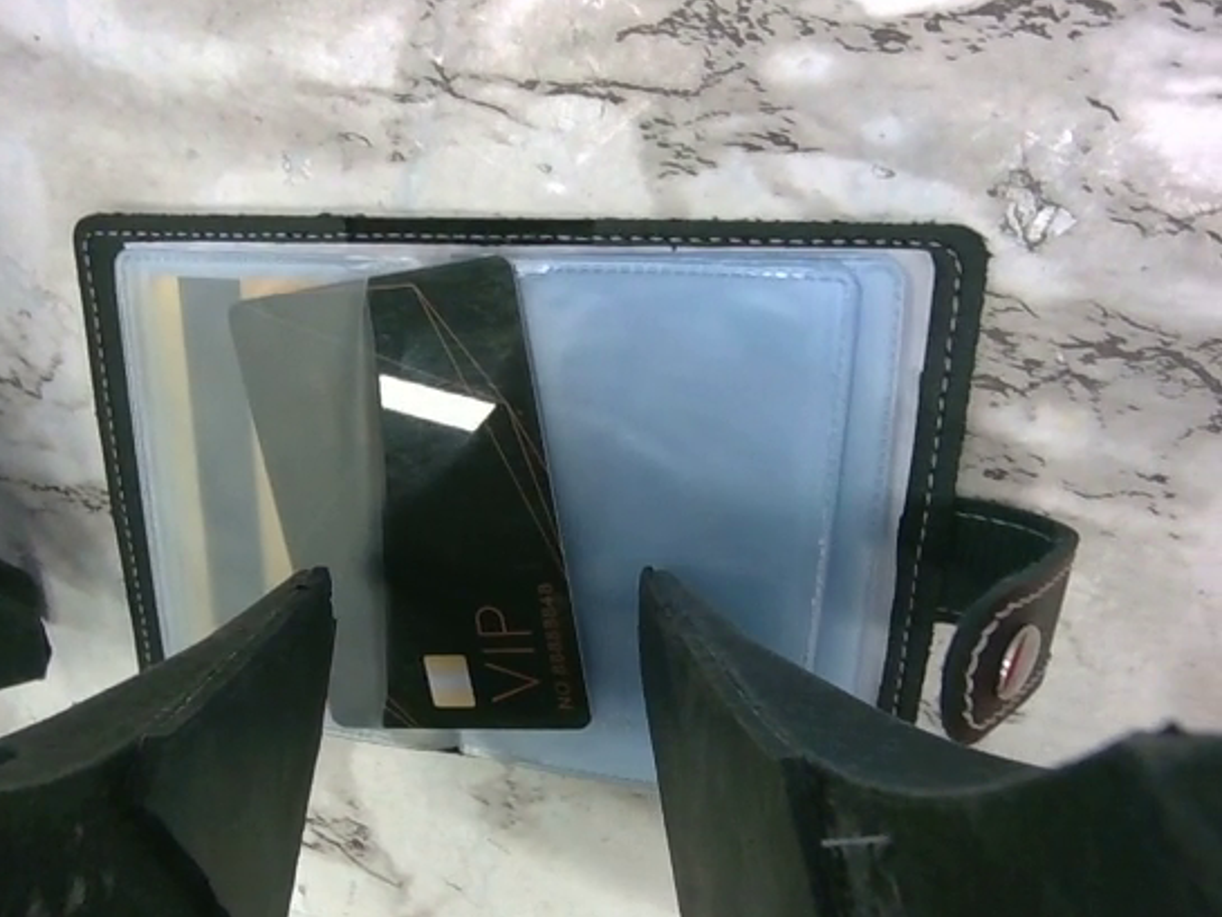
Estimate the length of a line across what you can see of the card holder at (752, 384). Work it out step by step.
True size ≈ 16.2 cm
Opposite edges: (112, 493), (969, 502)
Size in the image = √((969 − 112)² + (502 − 493)²) = 857 px
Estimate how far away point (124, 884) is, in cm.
7.1
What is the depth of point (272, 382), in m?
0.160
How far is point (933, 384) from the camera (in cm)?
13.4
